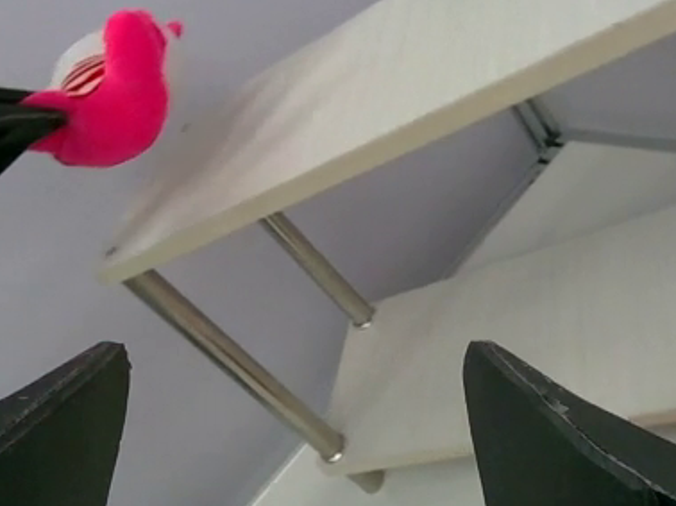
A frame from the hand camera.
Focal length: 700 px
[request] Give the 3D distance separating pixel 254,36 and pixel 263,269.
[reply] 25.1 cm
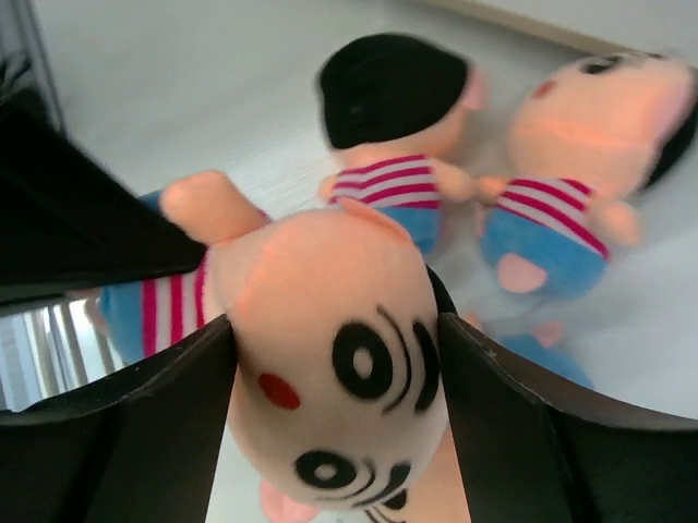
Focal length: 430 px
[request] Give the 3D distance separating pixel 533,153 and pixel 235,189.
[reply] 20.5 cm
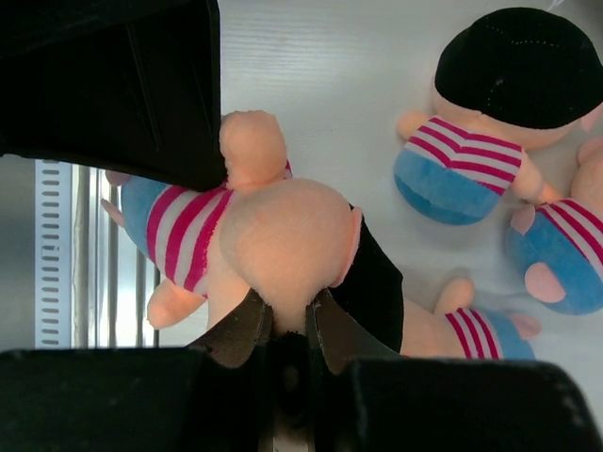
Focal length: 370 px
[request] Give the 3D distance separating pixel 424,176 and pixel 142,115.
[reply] 22.6 cm
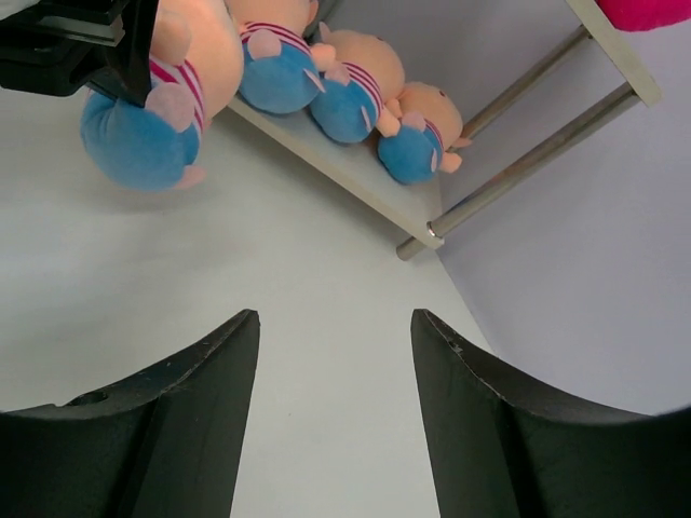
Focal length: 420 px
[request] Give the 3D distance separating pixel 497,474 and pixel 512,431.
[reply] 1.1 cm
